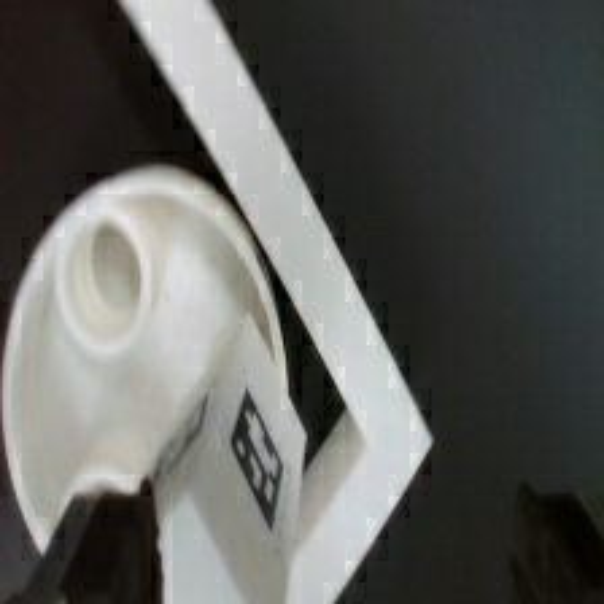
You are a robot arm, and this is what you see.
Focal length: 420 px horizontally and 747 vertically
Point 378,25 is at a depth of 18.2 cm.
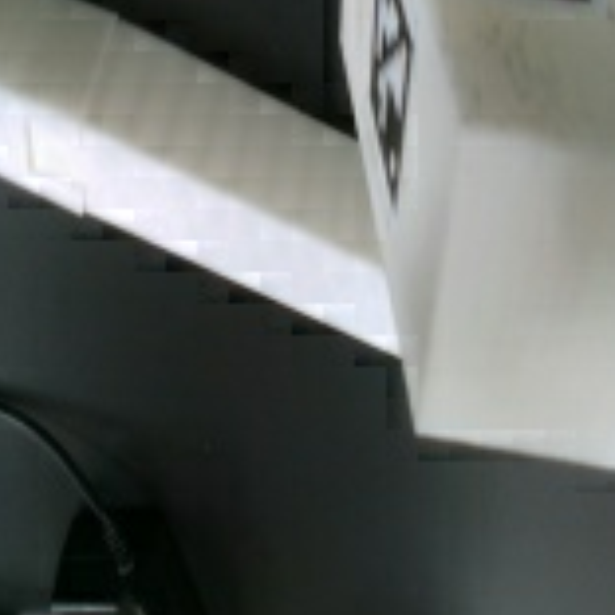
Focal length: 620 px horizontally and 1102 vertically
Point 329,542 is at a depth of 31.8 cm.
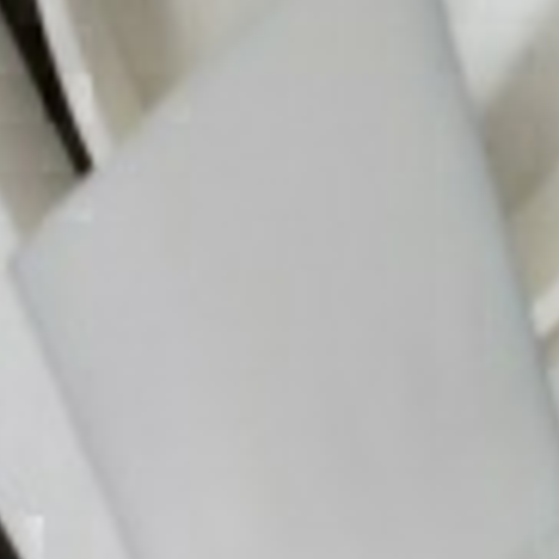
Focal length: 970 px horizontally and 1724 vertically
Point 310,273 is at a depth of 7.8 cm.
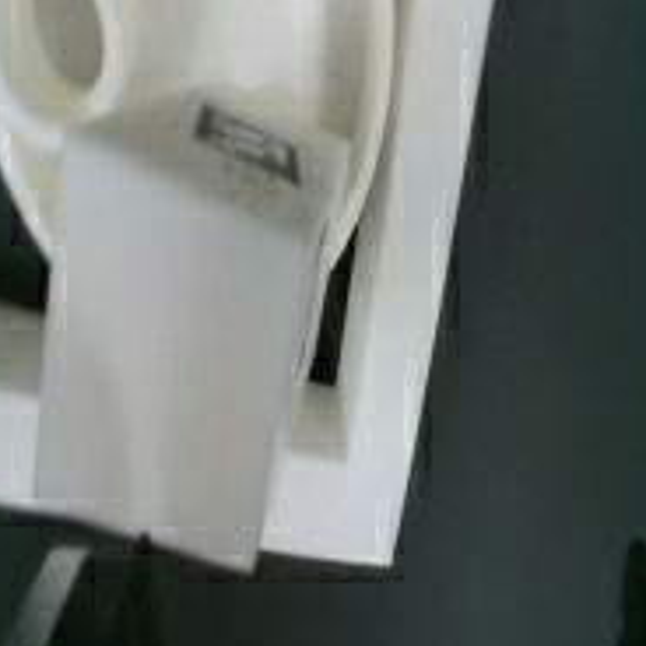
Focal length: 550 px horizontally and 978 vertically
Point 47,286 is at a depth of 17.7 cm.
